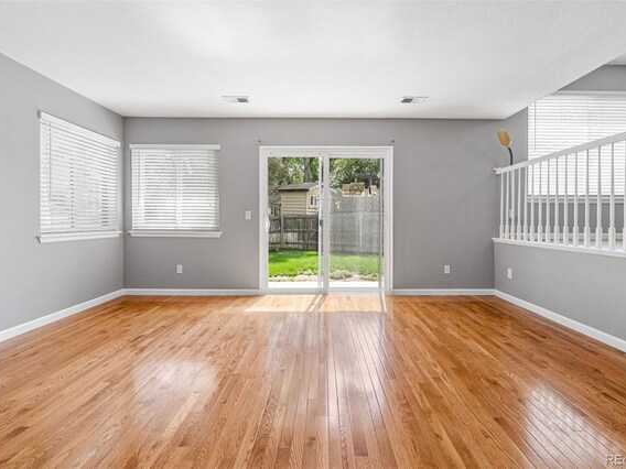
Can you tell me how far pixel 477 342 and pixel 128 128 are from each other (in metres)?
5.09

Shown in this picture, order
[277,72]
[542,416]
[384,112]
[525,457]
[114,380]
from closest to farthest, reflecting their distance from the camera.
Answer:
[525,457] < [542,416] < [114,380] < [277,72] < [384,112]

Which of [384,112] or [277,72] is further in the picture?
[384,112]

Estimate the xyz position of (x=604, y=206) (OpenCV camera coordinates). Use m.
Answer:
(3.98, -0.38, 5.29)

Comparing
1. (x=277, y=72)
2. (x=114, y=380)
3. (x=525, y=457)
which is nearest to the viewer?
(x=525, y=457)

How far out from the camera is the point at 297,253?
18.5ft

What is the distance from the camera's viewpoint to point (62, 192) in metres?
4.28

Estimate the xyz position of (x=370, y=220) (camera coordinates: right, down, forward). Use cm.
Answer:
(82, -20, 559)

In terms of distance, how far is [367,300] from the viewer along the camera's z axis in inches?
203

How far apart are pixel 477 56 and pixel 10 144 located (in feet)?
13.6

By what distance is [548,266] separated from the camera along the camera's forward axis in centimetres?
413

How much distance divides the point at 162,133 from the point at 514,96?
14.7 feet

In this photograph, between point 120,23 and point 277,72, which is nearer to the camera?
point 120,23

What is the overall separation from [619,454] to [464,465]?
707 millimetres

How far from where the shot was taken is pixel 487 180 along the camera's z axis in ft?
17.9

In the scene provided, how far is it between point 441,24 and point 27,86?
371 centimetres

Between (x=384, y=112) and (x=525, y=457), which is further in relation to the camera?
(x=384, y=112)

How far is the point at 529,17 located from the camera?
272 cm

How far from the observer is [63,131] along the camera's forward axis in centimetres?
428

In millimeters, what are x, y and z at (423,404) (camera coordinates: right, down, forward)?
(615, 944, 2181)

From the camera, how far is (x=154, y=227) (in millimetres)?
5537

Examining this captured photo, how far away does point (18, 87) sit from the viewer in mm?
3663

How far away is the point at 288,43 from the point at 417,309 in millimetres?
3099
